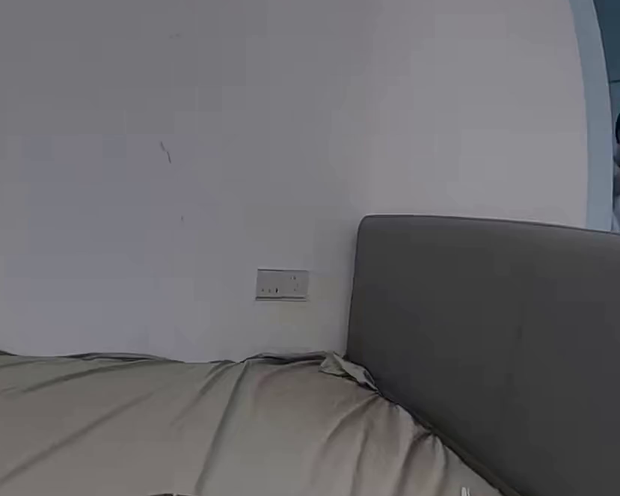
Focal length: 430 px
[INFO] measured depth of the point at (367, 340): 1.31 m
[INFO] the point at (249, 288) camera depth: 1.34 m
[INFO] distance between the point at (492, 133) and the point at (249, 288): 0.84 m
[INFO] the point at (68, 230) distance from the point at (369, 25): 1.23 m
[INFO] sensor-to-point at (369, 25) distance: 1.43 m
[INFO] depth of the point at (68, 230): 1.11 m
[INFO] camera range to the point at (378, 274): 1.29 m
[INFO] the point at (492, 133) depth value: 1.01 m
